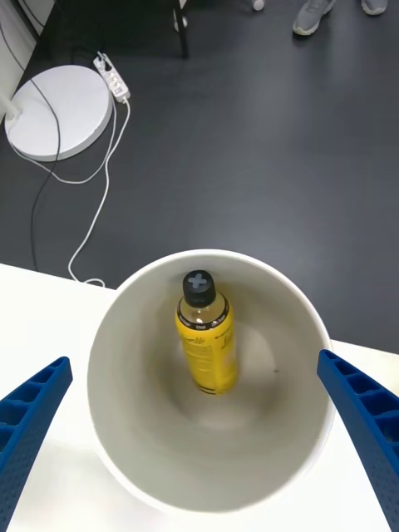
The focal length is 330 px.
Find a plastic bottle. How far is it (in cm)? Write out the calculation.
Pixel: (207, 342)
Edge pixels: (179, 335), (232, 329)
Size in the image = √((232 − 179)² + (335 − 329)²) = 53 px
Actual size ≈ 5.7 cm
Distance from the camera = focal length × actual size / size in the image = 330 × 5.7 / 53 = 35.5 cm
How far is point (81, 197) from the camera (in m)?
1.461
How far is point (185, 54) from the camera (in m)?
1.645
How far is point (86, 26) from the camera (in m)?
1.832
